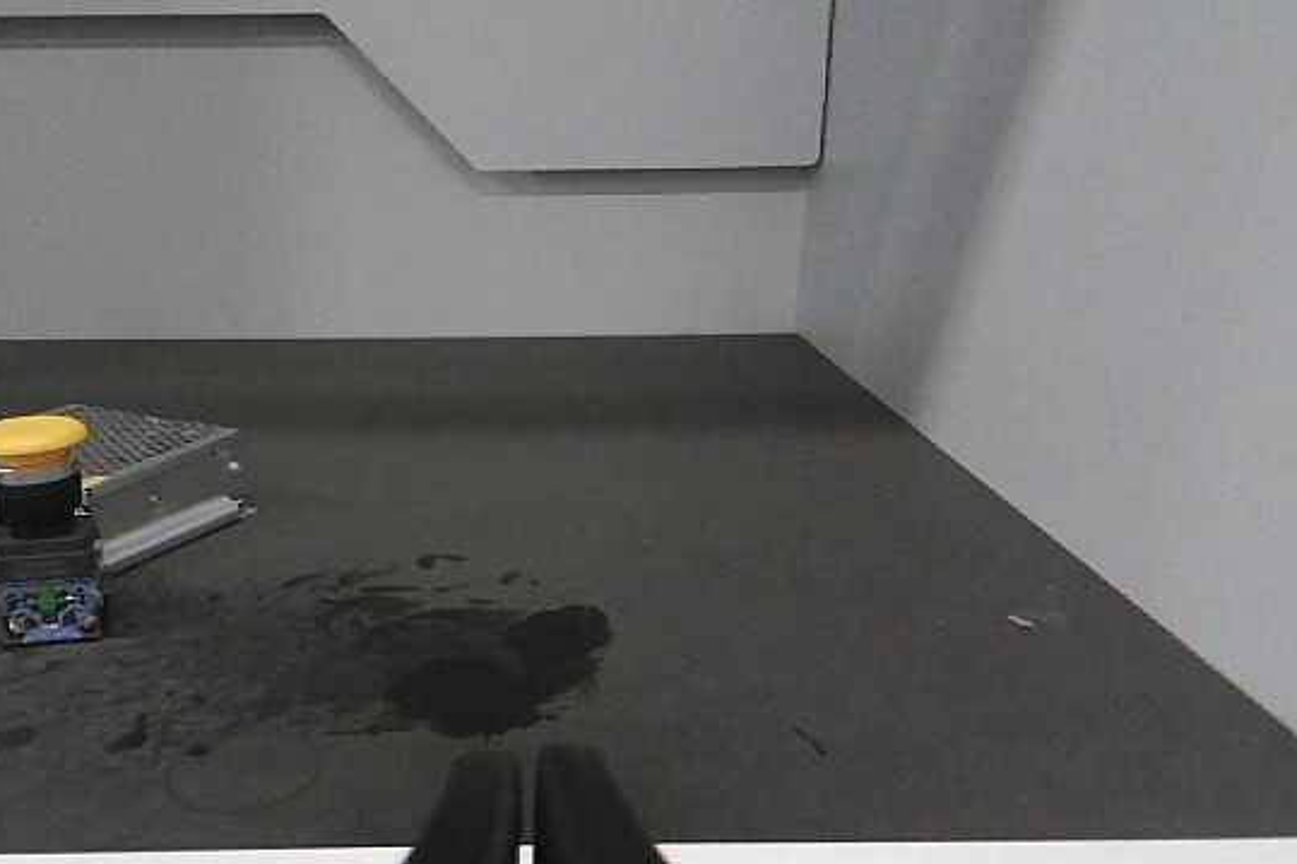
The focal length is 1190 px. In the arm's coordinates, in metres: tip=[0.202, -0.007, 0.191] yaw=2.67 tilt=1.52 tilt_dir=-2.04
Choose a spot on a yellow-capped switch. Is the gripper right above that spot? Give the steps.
Yellow-capped switch: pixel (34, 518)
Spot straight below the gripper: below the picture
Offset right in the picture ≈ -0.166 m
Offset up in the picture ≈ 0.285 m
Picture right, in the arm's axes = (cos(yaw), sin(yaw)) = (cos(2.67), sin(2.67)) = (-0.891, 0.454)
Picture up, in the arm's axes = (-sin(yaw), cos(yaw)) = (-0.454, -0.891)
Move = offset right · picture right + offset up · picture up = -0.166 · (-0.891, 0.454) + 0.285 · (-0.454, -0.891) = (0.019, -0.329) m
New position = tip + move = (0.202, -0.007) + (0.019, -0.329) = (0.221, -0.336) m
Length of the move = √(0.019² + (-0.329)²) = 0.330 m
Lined up (within 0.02 m)? 0.330 ≥ 0.02, so no
